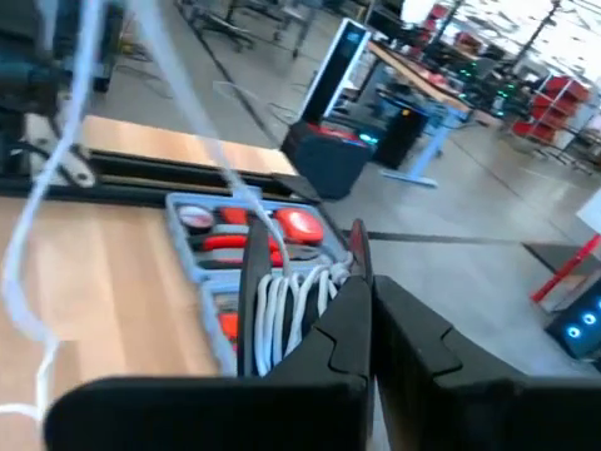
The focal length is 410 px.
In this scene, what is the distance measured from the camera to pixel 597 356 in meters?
2.304

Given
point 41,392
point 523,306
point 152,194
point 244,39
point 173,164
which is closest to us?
point 41,392

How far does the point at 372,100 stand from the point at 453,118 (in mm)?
723

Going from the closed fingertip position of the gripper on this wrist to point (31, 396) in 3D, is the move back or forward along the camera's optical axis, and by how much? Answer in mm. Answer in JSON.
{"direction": "forward", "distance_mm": 164}

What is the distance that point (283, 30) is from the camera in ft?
17.497

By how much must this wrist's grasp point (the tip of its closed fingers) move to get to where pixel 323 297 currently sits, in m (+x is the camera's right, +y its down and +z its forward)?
(-0.012, 0.004, 0.016)

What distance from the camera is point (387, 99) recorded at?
10.828ft

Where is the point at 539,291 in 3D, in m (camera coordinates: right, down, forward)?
(1.640, 0.451, 2.640)

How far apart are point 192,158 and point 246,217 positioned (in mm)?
150

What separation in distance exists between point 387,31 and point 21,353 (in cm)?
386.7

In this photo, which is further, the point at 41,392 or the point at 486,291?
the point at 486,291

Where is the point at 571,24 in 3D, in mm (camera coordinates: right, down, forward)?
(3332, -2473, 4651)

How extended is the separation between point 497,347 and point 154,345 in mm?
2120

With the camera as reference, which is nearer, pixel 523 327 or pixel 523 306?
pixel 523 327

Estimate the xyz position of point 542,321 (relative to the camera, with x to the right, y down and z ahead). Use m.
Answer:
(1.552, 0.613, 2.457)

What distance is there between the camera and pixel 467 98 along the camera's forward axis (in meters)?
3.196

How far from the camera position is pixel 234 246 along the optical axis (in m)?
0.446

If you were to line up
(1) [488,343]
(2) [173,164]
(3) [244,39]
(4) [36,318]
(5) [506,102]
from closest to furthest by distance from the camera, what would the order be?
(4) [36,318]
(2) [173,164]
(1) [488,343]
(5) [506,102]
(3) [244,39]

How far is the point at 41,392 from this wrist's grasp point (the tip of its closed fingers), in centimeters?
26.7

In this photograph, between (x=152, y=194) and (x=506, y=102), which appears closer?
(x=152, y=194)

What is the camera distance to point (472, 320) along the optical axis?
7.023ft

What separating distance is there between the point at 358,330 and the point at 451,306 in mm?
2296

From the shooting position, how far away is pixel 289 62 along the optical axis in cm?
481.5

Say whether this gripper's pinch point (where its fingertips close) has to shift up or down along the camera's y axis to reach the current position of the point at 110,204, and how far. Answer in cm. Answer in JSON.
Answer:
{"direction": "up", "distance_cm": 4.0}

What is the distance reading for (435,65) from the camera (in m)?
3.423

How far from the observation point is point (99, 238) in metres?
0.400

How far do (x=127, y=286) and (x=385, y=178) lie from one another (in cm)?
308.0
